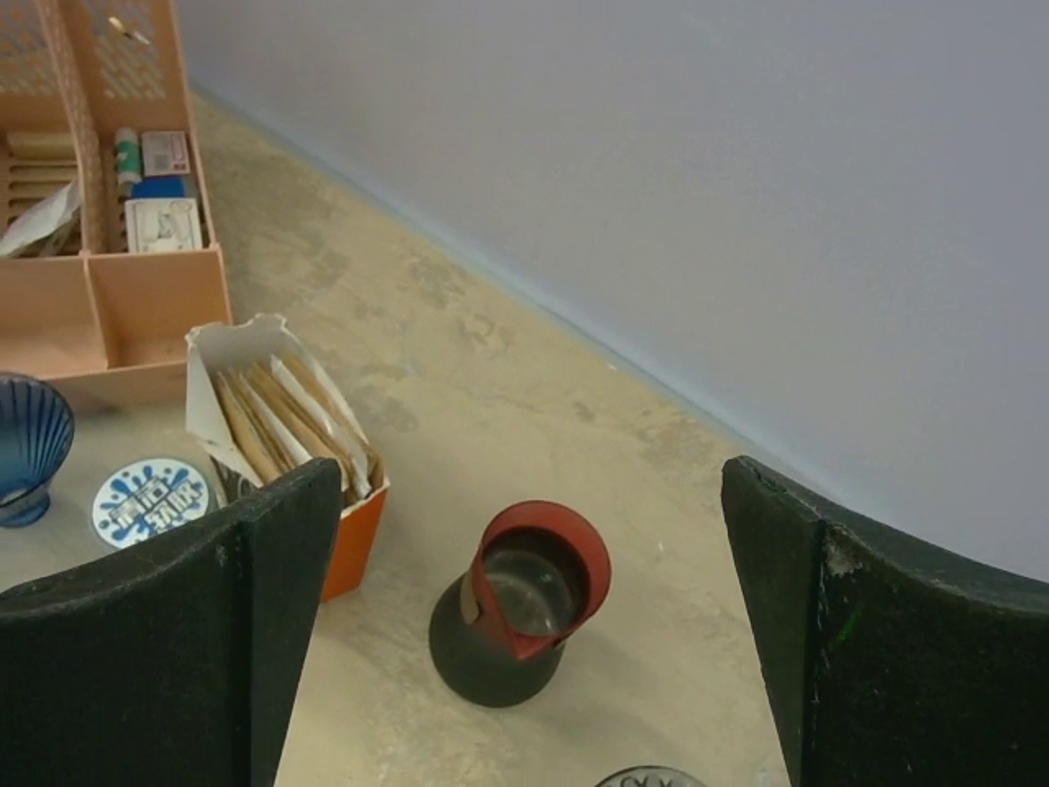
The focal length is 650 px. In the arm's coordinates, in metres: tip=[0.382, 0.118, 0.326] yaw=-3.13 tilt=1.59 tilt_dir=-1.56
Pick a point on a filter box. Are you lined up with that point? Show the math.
Filter box: pixel (282, 430)
Spot straight below the gripper: (401, 754)
Offset right in the image ≈ -0.093 m
Offset up in the image ≈ 0.130 m
Image right, in the arm's axes = (cos(yaw), sin(yaw)) = (cos(-3.13), sin(-3.13)) = (-1.000, -0.012)
Image up, in the arm's axes = (-sin(yaw), cos(yaw)) = (0.012, -1.000)
Move = offset right · image right + offset up · image up = -0.093 · (-1.000, -0.012) + 0.130 · (0.012, -1.000) = (0.095, -0.129) m
Target = tip + move = (0.382, 0.118) + (0.095, -0.129) = (0.477, -0.011) m
Distance to move = √(0.095² + (-0.129)²) = 0.160 m
Lined up (within 0.02 m)? 0.160 ≥ 0.02, so no
